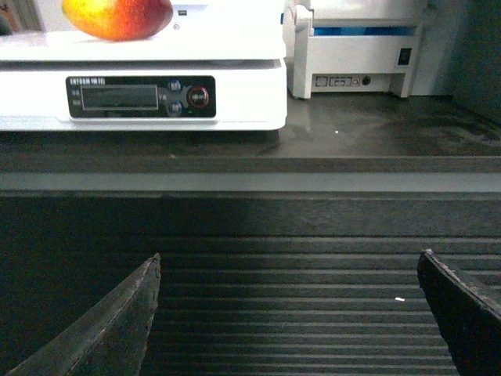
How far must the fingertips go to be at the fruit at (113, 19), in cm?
The fruit at (113, 19) is 31.6cm away.

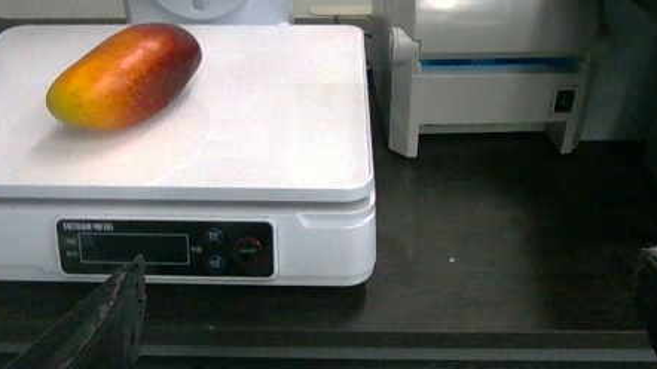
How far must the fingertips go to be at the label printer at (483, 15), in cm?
The label printer at (483, 15) is 41.7cm away.

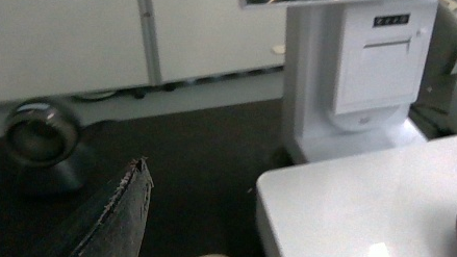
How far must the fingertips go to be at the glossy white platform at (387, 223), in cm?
The glossy white platform at (387, 223) is 37.5cm away.

